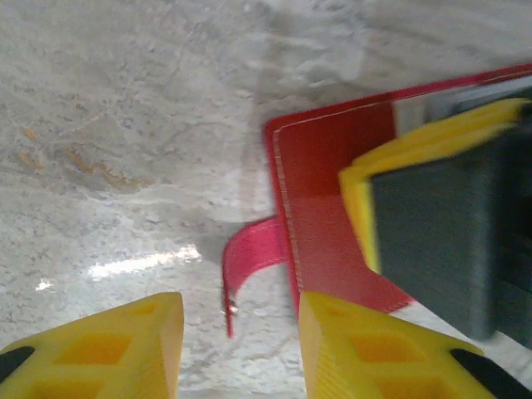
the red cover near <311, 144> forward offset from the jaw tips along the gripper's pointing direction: 2.9 in
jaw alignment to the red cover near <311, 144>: right 1.1 in; up 0.7 in
